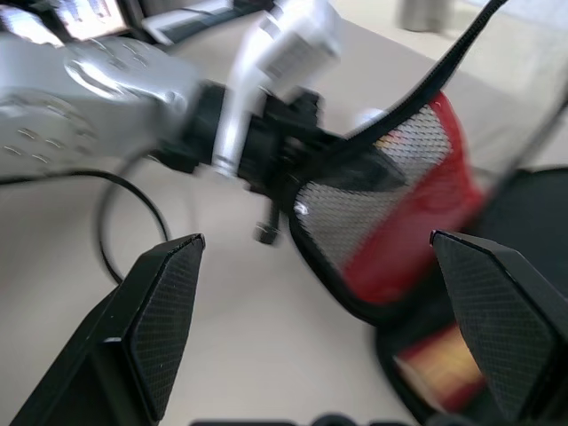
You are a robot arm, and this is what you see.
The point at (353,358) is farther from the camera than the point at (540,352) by 0.16 m.
